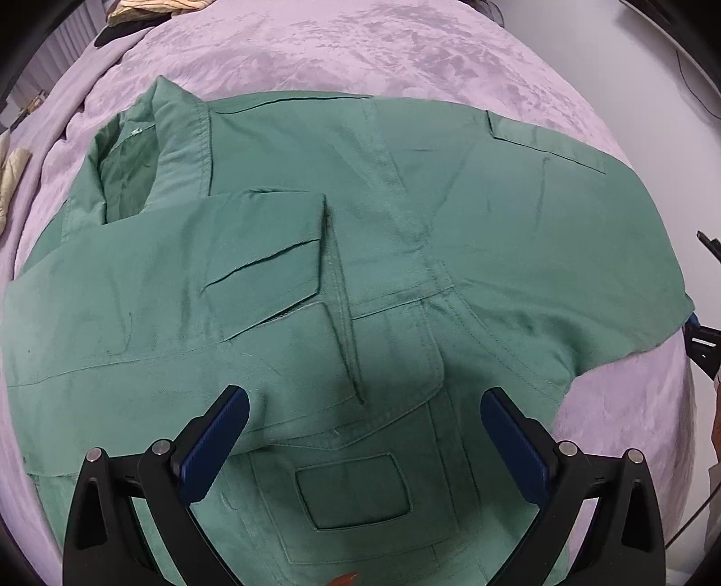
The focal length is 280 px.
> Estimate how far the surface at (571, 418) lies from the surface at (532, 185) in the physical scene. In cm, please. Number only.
16.3
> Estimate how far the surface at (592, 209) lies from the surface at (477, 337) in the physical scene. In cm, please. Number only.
15.5
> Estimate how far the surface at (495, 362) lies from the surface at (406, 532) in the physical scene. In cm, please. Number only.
10.8
